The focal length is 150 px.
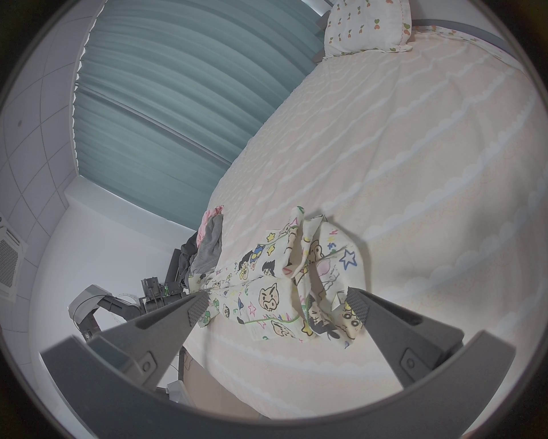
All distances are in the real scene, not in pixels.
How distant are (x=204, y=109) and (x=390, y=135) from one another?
1.570 m

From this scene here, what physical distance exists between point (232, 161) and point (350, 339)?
1769 mm

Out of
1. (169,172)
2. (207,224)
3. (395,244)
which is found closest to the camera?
(395,244)

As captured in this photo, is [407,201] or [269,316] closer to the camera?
[407,201]

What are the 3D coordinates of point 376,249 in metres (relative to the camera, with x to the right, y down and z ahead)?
(0.122, 0.034, 0.153)

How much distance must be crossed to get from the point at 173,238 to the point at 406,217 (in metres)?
2.911

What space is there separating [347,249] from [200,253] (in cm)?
59.1

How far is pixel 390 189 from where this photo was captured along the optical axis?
0.160 metres

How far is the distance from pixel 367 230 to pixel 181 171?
80.00 inches

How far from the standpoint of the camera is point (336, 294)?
142 millimetres

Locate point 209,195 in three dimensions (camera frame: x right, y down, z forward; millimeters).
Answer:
(-910, -345, 1976)

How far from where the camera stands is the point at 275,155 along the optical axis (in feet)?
1.658

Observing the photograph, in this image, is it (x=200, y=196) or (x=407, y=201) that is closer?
(x=407, y=201)

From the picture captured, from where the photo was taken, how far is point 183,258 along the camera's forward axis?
0.802 meters

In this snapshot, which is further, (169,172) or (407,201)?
(169,172)

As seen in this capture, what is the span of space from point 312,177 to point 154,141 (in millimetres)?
1914

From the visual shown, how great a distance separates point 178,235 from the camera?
2371 millimetres

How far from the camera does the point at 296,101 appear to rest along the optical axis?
2.104ft

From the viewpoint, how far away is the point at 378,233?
15.6cm

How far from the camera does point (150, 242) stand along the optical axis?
2001 millimetres

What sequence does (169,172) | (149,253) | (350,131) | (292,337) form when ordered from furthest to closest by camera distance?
(149,253)
(169,172)
(350,131)
(292,337)

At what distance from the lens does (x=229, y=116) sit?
1209 mm

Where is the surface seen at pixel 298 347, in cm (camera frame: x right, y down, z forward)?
(3.5, 18.3, 17.0)
